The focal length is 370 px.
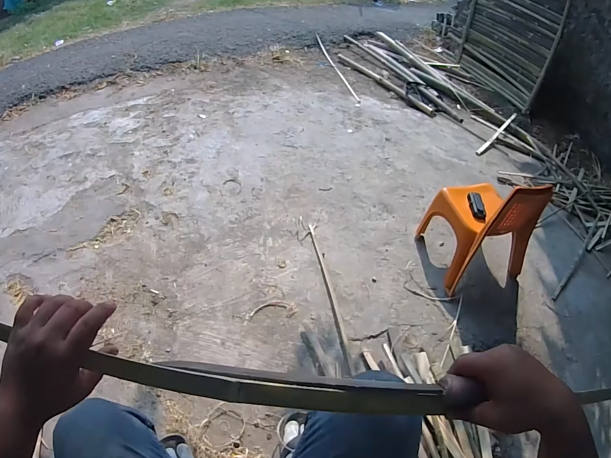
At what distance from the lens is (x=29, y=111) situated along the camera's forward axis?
164.9 cm

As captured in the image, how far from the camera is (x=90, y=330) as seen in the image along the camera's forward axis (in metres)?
0.274

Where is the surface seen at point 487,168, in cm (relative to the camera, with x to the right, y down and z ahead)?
(90.7, -32.2, 166.9)

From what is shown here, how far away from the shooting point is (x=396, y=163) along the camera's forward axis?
156.3 centimetres

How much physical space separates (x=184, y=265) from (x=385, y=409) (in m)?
0.870

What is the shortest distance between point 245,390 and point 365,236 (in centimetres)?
98.4

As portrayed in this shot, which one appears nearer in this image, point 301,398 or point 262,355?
point 301,398

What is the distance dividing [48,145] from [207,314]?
1257 millimetres

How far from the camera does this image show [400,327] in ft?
3.343

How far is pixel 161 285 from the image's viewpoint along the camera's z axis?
99.8 centimetres

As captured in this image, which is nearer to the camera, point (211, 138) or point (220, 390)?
point (220, 390)

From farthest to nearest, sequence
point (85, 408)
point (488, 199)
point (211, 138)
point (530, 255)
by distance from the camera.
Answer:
point (211, 138) > point (530, 255) > point (488, 199) > point (85, 408)

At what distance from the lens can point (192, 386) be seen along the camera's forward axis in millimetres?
297

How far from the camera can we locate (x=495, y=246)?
50.05 inches

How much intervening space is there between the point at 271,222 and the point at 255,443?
2.314 ft

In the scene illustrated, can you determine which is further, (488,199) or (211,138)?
(211,138)

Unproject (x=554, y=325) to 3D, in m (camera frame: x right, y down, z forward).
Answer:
(0.946, 0.304, 1.119)

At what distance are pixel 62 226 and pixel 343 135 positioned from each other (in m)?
1.240

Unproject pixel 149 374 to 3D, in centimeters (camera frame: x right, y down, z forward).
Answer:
(-13.9, 13.0, 29.3)

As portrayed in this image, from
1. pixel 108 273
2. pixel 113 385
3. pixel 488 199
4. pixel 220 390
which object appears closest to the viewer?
pixel 220 390

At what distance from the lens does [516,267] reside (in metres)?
1.188

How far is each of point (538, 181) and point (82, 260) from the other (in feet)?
7.110

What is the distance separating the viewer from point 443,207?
114.1cm
